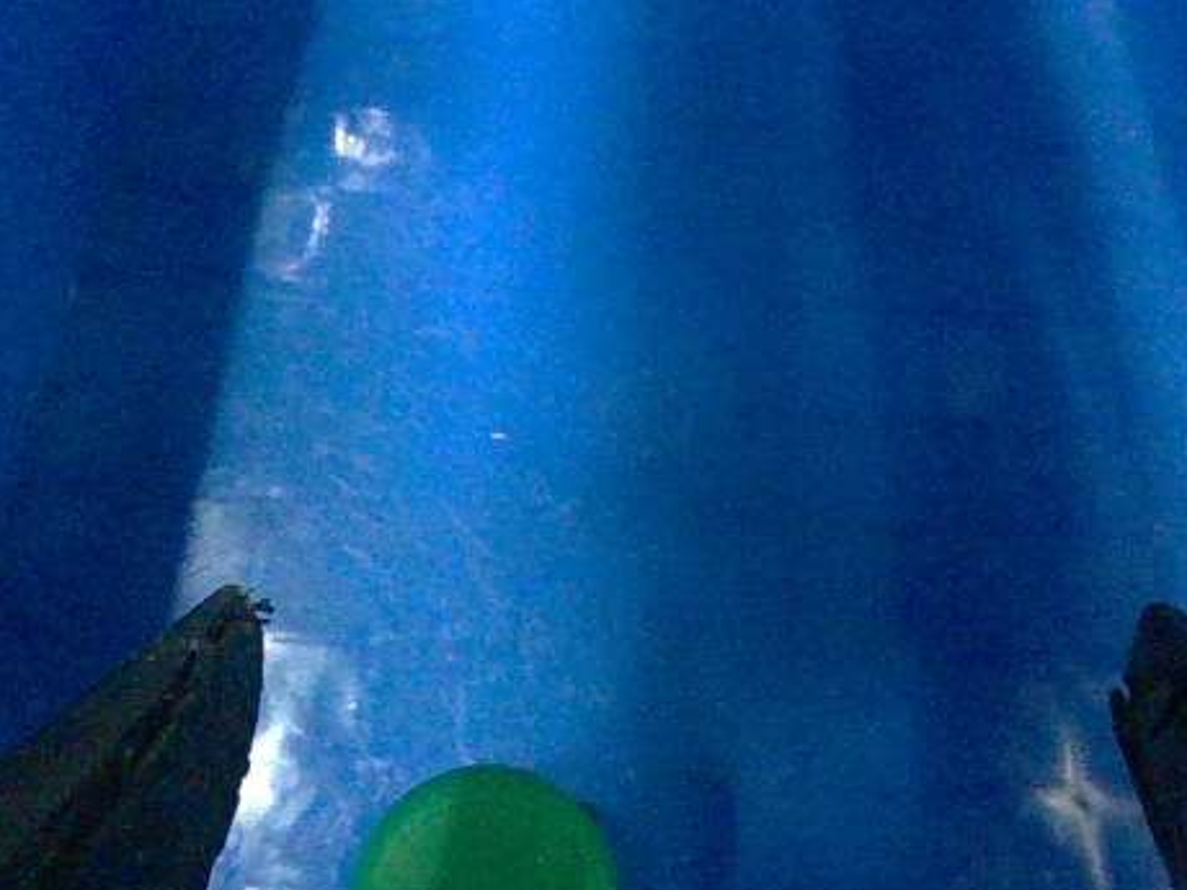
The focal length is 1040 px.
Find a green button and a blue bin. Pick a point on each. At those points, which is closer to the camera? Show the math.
Green button: pixel (486, 878), depth ≈ 13.8 cm
Blue bin: pixel (731, 269), depth ≈ 29.7 cm
Comparison: 13.8 < 29.7
Answer: green button
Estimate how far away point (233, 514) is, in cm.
25.5
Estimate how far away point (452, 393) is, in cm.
27.3
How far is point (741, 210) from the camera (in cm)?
30.7
